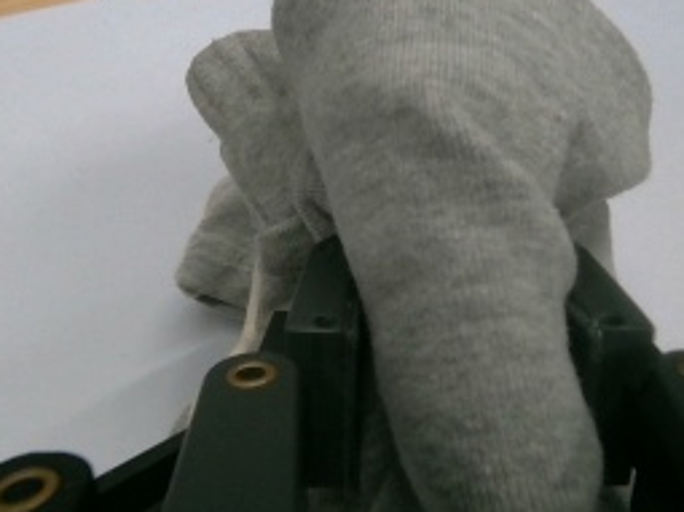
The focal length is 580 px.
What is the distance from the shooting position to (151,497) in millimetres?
71

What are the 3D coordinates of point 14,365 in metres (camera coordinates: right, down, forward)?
(-0.097, 0.033, 0.180)

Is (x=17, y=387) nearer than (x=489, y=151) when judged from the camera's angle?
No

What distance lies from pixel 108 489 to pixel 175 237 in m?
0.152

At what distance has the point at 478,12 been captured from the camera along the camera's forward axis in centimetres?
7.9

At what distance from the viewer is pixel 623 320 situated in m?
0.077

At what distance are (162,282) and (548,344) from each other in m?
0.158

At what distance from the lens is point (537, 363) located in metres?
0.066

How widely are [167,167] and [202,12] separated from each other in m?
0.099

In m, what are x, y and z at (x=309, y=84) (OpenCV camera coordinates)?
(-0.005, -0.025, 0.086)

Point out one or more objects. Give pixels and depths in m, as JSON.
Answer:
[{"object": "grey cloth", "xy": [446, 194], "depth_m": 0.071}]

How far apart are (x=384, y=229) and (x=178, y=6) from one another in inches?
9.93

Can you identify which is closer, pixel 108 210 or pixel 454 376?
pixel 454 376

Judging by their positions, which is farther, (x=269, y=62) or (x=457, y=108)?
(x=269, y=62)

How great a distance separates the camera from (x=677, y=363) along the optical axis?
0.073m

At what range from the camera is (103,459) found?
169mm

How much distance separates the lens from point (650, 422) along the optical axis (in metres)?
0.069

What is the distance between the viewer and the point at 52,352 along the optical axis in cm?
18.4
